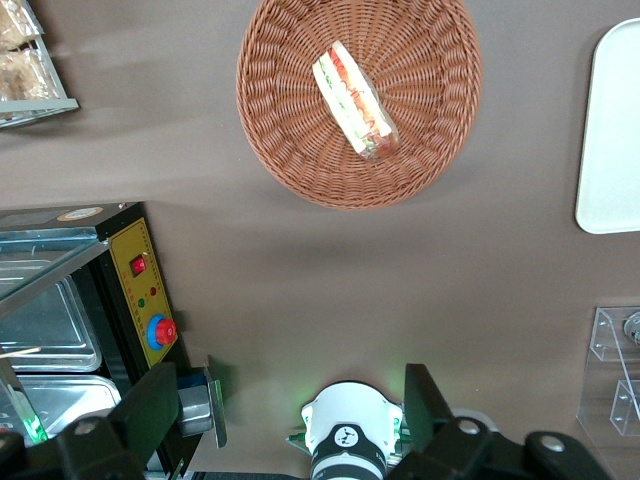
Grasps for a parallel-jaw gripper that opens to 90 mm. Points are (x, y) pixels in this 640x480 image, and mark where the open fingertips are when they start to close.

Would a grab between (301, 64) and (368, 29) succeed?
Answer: No

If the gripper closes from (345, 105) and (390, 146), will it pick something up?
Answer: No

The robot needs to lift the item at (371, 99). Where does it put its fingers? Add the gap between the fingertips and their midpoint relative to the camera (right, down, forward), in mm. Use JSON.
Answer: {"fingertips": [[335, 140], [389, 94]], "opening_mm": 78, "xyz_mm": [44, -143, 436]}

